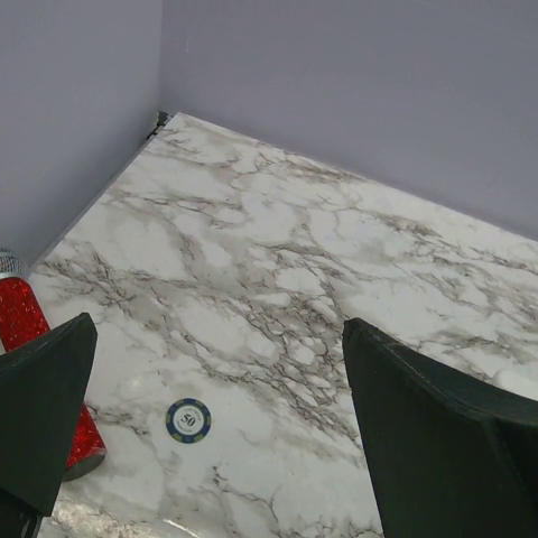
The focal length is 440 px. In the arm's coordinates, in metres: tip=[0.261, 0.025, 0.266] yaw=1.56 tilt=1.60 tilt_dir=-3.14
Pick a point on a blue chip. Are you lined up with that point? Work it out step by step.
Blue chip: at (186, 417)
Going straight down, the gripper lands at: (165, 514)
Offset right in the picture: about 0.010 m
Offset up in the picture: about 0.077 m
Picture right, in the arm's axes = (cos(yaw), sin(yaw)) = (cos(1.56), sin(1.56)) = (0.011, 1.000)
Picture up, in the arm's axes = (-sin(yaw), cos(yaw)) = (-1.000, 0.011)
Move = offset right * picture right + offset up * picture up = 0.010 * (0.011, 1.000) + 0.077 * (-1.000, 0.011) = (-0.077, 0.011) m
Goal = tip + move = (0.261, 0.025) + (-0.077, 0.011) = (0.184, 0.036) m
Length of the move = sqrt((-0.077)^2 + 0.011^2) = 0.078 m
Lined up (within 0.02 m)? 0.078 >= 0.02, so no
